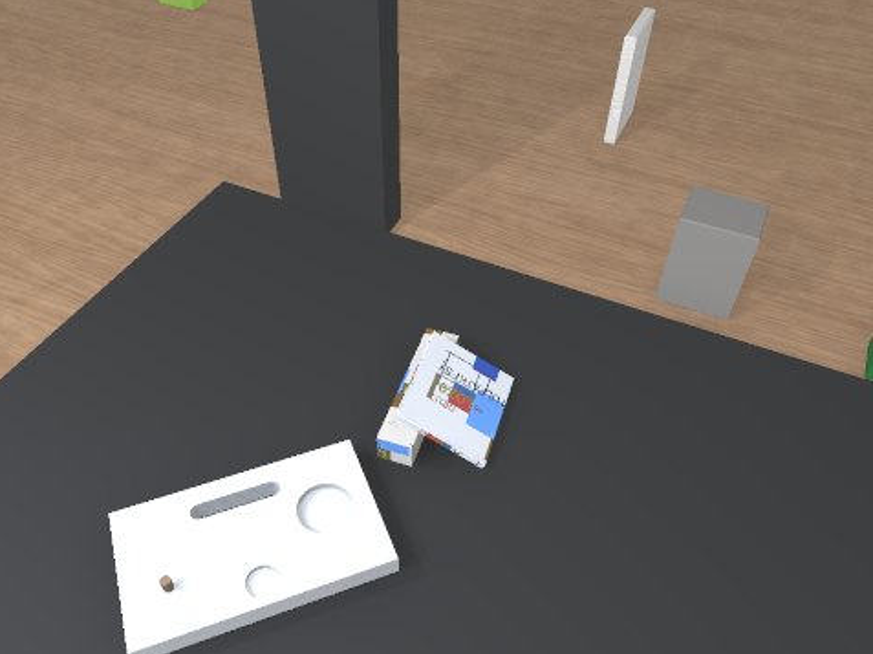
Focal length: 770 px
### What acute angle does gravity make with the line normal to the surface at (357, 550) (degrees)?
0°.

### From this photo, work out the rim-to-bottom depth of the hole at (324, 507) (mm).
6 millimetres.

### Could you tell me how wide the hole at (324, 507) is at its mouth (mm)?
44 millimetres.

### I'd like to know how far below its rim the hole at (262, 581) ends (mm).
4 millimetres.

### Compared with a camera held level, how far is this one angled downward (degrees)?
45°.

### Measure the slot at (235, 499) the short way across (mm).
14 millimetres.

